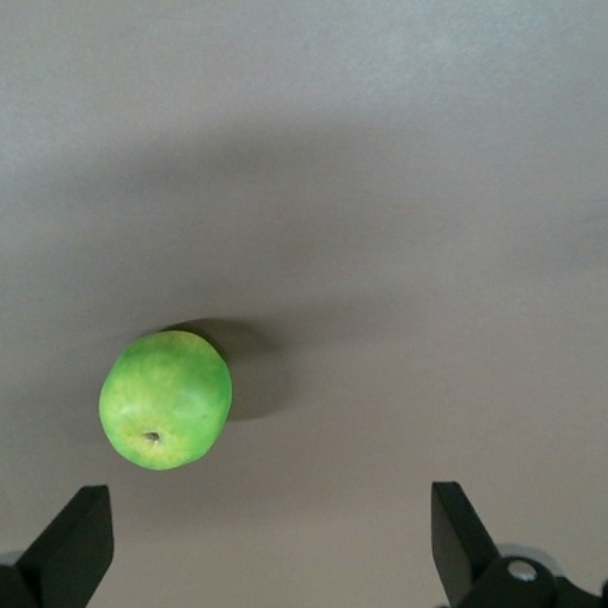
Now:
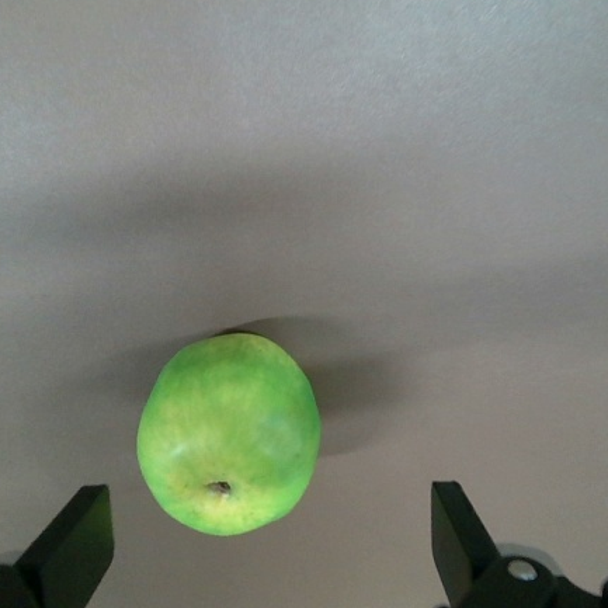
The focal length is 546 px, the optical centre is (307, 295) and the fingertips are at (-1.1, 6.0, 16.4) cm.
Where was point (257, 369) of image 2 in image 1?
[180, 358]
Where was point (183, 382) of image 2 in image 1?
[129, 365]
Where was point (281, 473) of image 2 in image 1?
[193, 428]
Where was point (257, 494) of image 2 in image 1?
[177, 442]
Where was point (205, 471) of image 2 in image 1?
[141, 425]
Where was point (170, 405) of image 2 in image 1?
[119, 380]
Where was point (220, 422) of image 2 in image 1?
[150, 393]
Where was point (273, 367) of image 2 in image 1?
[193, 356]
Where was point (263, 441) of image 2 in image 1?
[179, 406]
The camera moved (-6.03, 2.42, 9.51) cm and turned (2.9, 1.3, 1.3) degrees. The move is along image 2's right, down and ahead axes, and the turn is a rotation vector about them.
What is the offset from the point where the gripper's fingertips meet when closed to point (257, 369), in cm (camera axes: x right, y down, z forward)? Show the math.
In image 1: (180, 358)
Lens distortion: small
Corrected for the turn = (180, 358) rotated by (-2.9, -1.3, -1.3) degrees = (168, 390)
Shift in x = 168 − 257 = -89 px
Pixels from centre = 168 − 307 = -139 px
Depth = (focal length × move right − pixels from centre × move ahead) / shift = (546 × (-6.03) − (-139) × 9.51) / (-89) = (-3292.38 − (-1321.89)) / (-89) = -1970.49 / (-89) = 22.1 cm
Right of the camera = (x − centre x) × depth / focal length = (257 − 307) × 22.1 / 546 = -2.0 cm
Down from the camera = (y − centre y) × depth / focal length = (369 − 295) × 22.1 / 546 = 3.0 cm
Offset = (right, down, depth) − fingertips = (-2.0, 3.0, 22.1) − (-1.1, 6.0, 16.4) = (-0.9, -3.0, 5.7) cm
Would the fingertips close on that exact spot? no
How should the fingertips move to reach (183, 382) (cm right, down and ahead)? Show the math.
In image 1: (129, 365)
Lens distortion: small
Corrected for the turn = (129, 365) rotated by (-2.9, -1.3, -1.3) degrees = (116, 398)
Shift in x = 116 − 183 = -67 px
Pixels from centre = 116 − 307 = -191 px
Depth = (focal length × move right − pixels from centre × move ahead) / shift = (546 × (-6.03) − (-191) × 9.51) / (-67) = (-3292.38 − (-1816.41)) / (-67) = -1475.97 / (-67) = 22.0 cm
Right of the camera = (x − centre x) × depth / focal length = (183 − 307) × 22.0 / 546 = -5.0 cm
Down from the camera = (y − centre y) × depth / focal length = (382 − 295) × 22.0 / 546 = 3.5 cm
Offset = (right, down, depth) − fingertips = (-5.0, 3.5, 22.0) − (-1.1, 6.0, 16.4) = (-3.9, -2.5, 5.6) cm
Would the fingertips close on that exact spot? no
